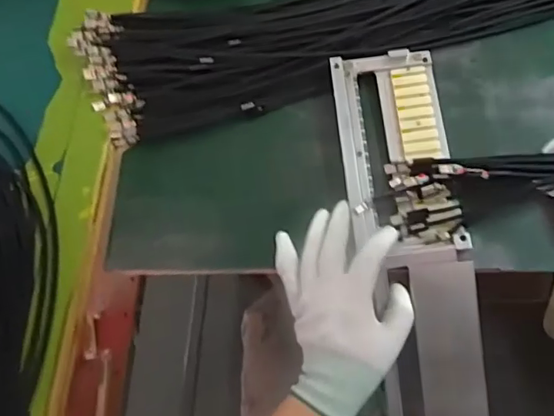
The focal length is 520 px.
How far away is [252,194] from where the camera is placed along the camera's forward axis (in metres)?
0.513

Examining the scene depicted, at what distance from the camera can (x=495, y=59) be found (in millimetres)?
509

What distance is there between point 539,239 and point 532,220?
18 mm

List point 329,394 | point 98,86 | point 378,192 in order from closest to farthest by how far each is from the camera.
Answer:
point 329,394, point 378,192, point 98,86

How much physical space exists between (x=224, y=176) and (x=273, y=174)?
0.048 m

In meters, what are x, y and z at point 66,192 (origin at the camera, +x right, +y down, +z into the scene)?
(-0.190, -0.014, 0.505)

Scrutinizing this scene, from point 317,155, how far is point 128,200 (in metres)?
0.182

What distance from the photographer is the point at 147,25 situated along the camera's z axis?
0.559 m

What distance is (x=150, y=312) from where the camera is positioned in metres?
1.126

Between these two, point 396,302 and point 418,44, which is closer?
point 396,302

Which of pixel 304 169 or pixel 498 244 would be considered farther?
pixel 304 169

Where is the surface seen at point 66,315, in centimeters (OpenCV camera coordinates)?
(-17.6, 9.1, 47.1)

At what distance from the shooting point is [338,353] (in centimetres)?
41.6

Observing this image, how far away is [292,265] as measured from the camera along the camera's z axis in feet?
1.517

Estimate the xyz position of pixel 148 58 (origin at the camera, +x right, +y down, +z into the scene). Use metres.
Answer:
(-0.124, -0.147, 0.527)

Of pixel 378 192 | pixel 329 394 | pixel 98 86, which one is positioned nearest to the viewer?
pixel 329 394

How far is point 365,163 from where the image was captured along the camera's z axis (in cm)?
47.6

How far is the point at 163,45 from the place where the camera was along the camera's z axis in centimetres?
53.1

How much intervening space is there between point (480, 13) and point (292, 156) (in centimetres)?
24.4

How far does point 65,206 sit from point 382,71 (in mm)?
323

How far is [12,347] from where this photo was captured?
0.475 m

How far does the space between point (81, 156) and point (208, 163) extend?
0.116m

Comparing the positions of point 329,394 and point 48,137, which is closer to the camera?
point 329,394
